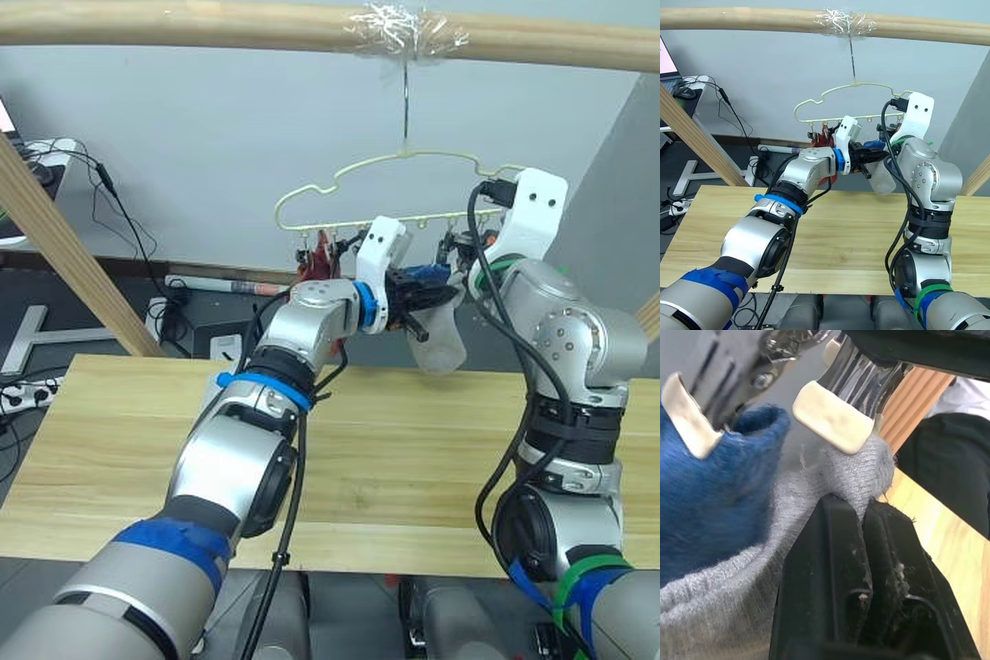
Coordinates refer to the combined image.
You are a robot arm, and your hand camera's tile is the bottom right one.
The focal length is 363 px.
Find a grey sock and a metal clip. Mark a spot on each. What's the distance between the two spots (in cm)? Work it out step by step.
Grey sock: pixel (749, 589), depth: about 8.4 cm
Metal clip: pixel (830, 397), depth: about 8.0 cm
Offset in the image plane: about 4.8 cm
Depth offset = 8.4 - 8.0 = 0.4 cm
Straight-line distance = sqrt(offset in the image plane^2 + depth offset^2) = sqrt(4.8^2 + 0.4^2) = 4.8 cm
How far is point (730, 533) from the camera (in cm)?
10.1
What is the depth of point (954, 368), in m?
0.07
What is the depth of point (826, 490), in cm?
9.2
